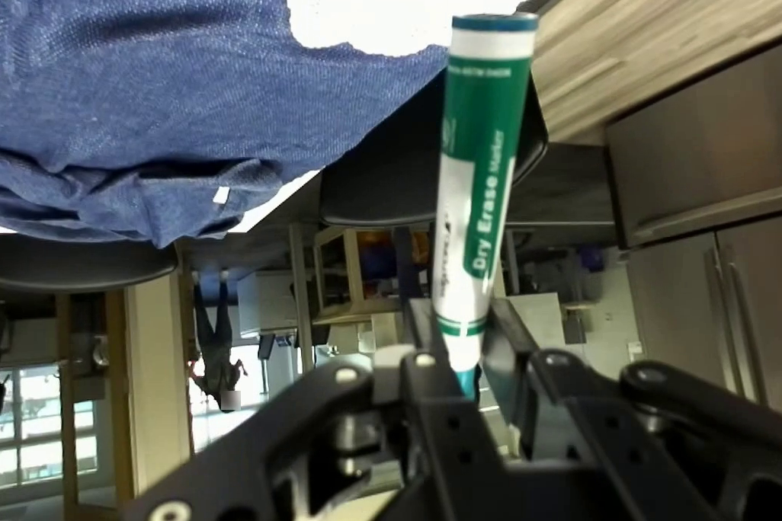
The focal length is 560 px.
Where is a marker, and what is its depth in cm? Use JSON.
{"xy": [491, 50], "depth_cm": 12.2}
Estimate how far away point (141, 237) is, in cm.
109.6
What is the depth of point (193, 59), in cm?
53.4
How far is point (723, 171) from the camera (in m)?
2.472
